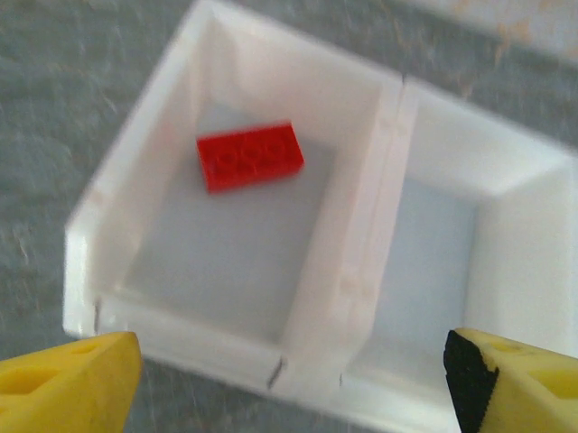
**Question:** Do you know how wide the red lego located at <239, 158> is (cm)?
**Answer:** 3.4 centimetres

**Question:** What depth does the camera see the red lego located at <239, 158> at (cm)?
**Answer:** 22.5 centimetres

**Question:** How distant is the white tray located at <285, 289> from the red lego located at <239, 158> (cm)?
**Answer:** 8.8 centimetres

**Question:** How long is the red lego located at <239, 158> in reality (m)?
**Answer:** 0.064 metres

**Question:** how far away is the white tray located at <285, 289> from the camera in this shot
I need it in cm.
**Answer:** 22.7 centimetres

